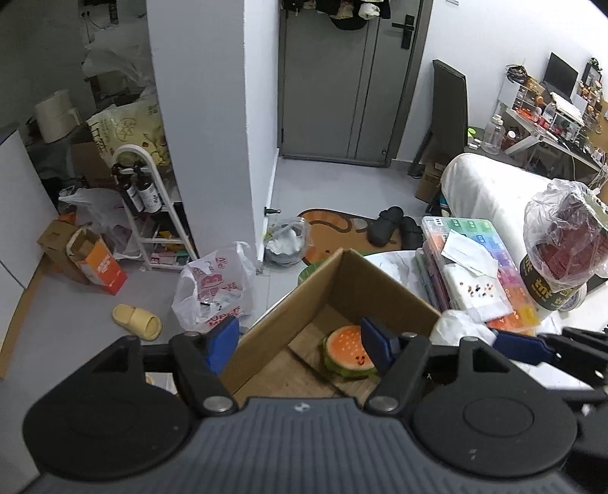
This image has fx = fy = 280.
From the camera, how far is the spot at (395, 52) in mm?
1191 mm
Give me the range from the camera to the spot at (405, 67). Use mm.
1252 mm
Are the camera and the spot at (314, 322) separated by more than 200 mm?
yes
how far between the spot at (124, 334) and the spot at (413, 171)
Use mm.
1871 mm
Please determine whether the spot at (124, 334) is closer to the camera than the spot at (399, 295).
no
Quick one: depth of the spot at (448, 58) in mm?
1157 mm
Depth estimate for the spot at (413, 171), please. Use mm.
1721 mm
need distance the spot at (405, 67) to the spot at (395, 52)
Use mm.
108 mm
